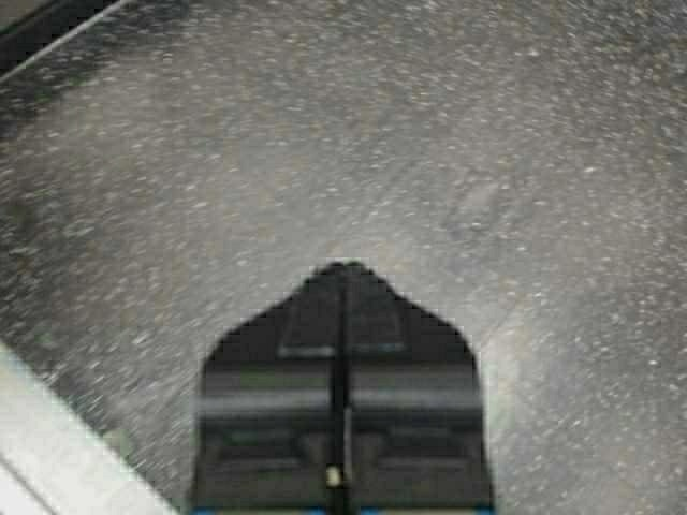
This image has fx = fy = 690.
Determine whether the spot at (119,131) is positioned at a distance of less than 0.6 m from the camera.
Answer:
No
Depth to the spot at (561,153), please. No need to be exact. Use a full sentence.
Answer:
Seen from the camera, the spot at (561,153) lies at a depth of 1.18 m.
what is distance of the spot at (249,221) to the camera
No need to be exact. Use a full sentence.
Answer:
The camera sees the spot at (249,221) at a depth of 1.03 m.
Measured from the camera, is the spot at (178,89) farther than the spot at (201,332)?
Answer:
Yes
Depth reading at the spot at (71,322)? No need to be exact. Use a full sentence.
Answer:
Looking through the camera, the spot at (71,322) is about 0.93 m away.
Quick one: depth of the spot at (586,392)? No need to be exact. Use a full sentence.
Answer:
In this image, the depth of the spot at (586,392) is roughly 1.01 m.
